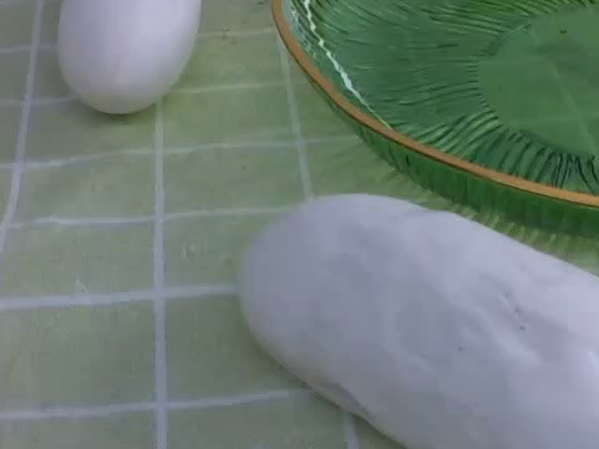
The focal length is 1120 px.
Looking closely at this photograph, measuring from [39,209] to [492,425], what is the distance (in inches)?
7.01

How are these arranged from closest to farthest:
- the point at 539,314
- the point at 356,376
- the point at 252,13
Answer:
the point at 539,314
the point at 356,376
the point at 252,13

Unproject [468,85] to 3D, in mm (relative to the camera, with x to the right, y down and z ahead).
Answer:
(61, -50, 409)

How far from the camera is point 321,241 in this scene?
0.273 meters

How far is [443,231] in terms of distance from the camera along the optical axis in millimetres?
266

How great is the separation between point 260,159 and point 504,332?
154 millimetres

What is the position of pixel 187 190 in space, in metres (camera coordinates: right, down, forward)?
(-0.036, -0.011, 0.364)

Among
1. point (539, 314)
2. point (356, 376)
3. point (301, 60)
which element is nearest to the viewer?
point (539, 314)

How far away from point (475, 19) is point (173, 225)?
0.530 ft

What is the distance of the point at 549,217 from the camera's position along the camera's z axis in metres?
0.319

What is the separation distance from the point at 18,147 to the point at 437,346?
0.197 metres

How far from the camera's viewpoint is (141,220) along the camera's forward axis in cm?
35.1

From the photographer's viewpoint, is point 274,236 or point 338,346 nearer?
point 338,346

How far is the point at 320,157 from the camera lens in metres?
0.376

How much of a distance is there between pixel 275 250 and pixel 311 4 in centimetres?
14.5

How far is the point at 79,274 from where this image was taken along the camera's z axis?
13.02 inches

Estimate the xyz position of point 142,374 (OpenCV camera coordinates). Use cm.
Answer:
(-4.2, 4.1, 29.9)

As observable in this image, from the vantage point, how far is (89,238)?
13.56 inches

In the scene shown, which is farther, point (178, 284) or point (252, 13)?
point (252, 13)

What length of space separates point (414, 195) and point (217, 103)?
0.292 ft

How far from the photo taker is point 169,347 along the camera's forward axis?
12.05 inches

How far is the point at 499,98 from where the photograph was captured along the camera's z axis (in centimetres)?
40.2
